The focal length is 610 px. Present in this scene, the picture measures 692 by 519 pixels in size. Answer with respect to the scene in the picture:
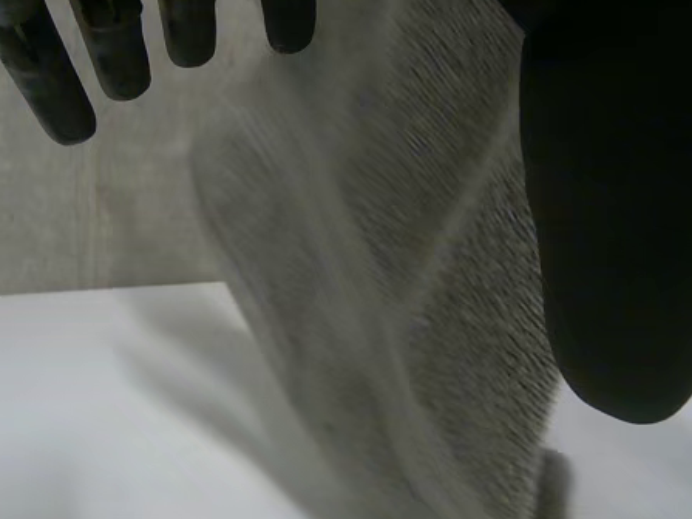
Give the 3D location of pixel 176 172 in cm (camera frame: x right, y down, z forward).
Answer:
(-20.1, -10.3, 71.2)

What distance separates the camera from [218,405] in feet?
1.515

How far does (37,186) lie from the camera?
63.7 cm

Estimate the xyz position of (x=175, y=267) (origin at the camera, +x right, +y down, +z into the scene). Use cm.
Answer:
(-21.2, 1.1, 74.2)

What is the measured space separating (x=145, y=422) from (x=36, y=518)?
11.4 cm

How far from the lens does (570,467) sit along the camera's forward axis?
1.384 ft

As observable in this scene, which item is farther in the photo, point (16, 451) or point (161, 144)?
point (161, 144)

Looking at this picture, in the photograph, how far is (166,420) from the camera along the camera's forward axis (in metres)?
0.432

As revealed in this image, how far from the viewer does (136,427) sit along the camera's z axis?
422mm

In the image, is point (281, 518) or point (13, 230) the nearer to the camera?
point (281, 518)

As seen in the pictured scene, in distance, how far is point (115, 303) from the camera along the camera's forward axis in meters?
0.659

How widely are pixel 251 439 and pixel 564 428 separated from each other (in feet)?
0.798

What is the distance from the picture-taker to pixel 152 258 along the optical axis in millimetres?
724

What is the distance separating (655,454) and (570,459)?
0.226ft

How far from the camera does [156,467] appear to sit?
37.7cm

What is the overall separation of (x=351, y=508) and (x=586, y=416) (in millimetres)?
237

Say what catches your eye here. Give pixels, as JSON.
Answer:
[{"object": "towel", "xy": [436, 309]}]
